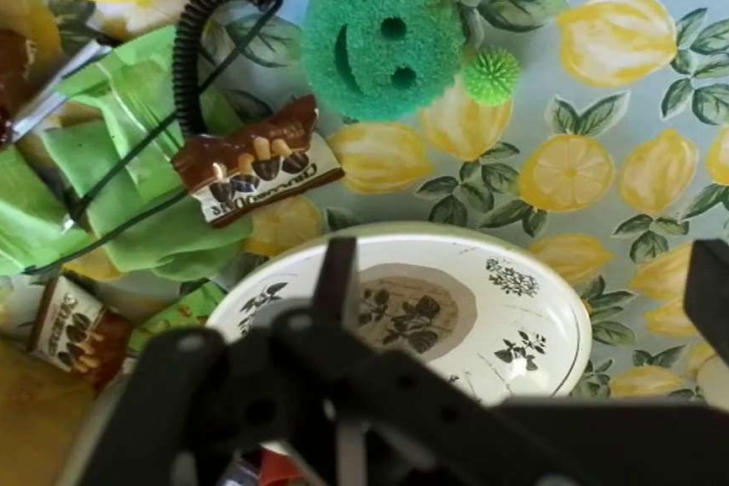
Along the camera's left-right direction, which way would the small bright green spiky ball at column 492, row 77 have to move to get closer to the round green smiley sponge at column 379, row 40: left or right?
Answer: Left.
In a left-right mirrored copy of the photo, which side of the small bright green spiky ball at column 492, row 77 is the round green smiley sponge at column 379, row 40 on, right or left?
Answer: Right.
